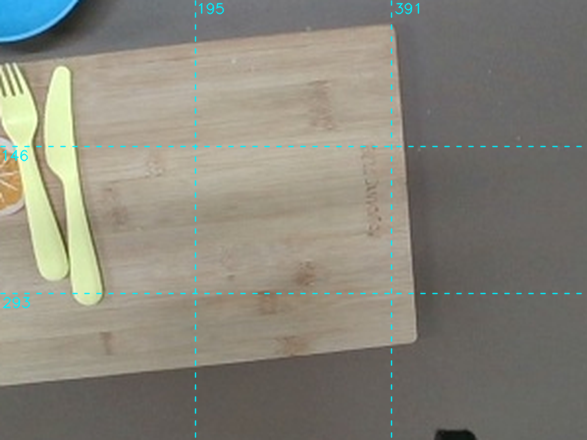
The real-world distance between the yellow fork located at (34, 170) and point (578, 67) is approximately four hundred one millimetres.
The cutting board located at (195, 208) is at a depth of five hundred fifty millimetres.
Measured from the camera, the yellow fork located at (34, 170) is five hundred twenty-nine millimetres away.
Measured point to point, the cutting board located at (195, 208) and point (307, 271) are ninety-five millimetres apart.
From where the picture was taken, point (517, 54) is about five hundred fifty-four millimetres away.
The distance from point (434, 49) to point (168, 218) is two hundred twenty-nine millimetres.
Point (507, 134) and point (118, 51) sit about two hundred eighty-nine millimetres from each other.
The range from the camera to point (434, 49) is five hundred forty-nine millimetres.
